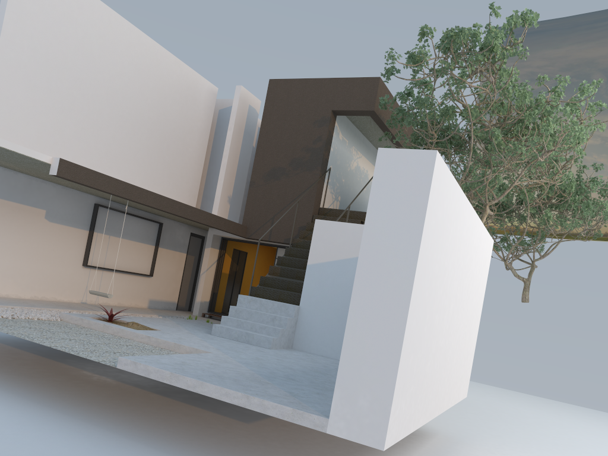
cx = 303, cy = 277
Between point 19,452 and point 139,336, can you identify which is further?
point 139,336

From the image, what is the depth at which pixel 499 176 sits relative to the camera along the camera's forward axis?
10.0m

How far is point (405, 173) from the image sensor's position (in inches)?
164

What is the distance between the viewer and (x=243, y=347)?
25.7 feet

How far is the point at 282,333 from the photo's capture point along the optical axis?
8492 mm

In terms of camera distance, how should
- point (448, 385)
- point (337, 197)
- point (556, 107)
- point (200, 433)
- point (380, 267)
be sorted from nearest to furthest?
point (380, 267)
point (200, 433)
point (448, 385)
point (556, 107)
point (337, 197)

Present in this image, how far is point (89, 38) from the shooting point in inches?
390

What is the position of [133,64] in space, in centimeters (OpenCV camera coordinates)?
(-355, -444, 1093)

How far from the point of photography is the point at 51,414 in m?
5.47

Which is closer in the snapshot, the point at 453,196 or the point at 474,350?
the point at 453,196

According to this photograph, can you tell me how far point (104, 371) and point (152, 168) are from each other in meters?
5.54

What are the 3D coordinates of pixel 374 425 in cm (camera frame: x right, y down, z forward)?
(55, 115, 406)

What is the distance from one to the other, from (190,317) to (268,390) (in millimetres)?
6982

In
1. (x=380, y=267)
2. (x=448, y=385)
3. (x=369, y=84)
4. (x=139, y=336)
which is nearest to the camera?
(x=380, y=267)

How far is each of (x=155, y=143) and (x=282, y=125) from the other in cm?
290

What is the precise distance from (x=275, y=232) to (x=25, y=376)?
20.4ft

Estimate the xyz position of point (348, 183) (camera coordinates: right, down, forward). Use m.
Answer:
(1.09, -2.31, 12.91)

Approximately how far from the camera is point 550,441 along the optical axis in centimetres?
891

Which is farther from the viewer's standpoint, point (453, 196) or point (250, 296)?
point (250, 296)

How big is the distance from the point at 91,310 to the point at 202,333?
2.44 m

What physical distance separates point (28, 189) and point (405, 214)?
25.3ft

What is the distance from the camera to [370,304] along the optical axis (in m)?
4.18

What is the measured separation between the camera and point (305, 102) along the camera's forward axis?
11.8m
